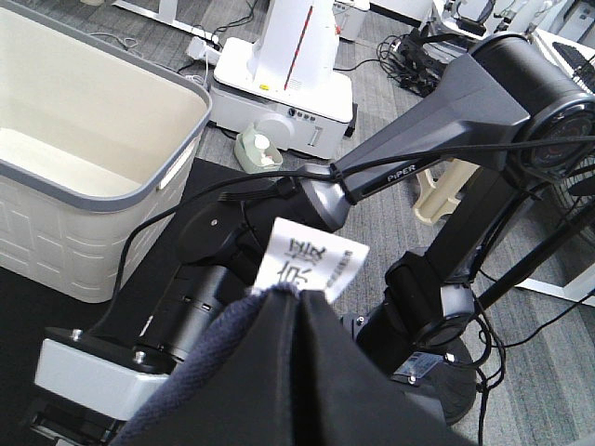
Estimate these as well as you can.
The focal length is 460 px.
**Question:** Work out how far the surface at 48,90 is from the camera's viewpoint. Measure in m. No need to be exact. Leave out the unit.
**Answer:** 0.68

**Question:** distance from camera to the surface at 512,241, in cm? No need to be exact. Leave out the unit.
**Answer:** 223

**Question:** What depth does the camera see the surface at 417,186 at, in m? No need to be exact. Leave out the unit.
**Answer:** 2.38

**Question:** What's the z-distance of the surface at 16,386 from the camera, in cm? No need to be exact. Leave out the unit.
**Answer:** 49

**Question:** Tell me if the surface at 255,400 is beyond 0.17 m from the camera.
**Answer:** nope

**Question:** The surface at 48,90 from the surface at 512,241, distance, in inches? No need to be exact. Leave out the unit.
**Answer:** 84

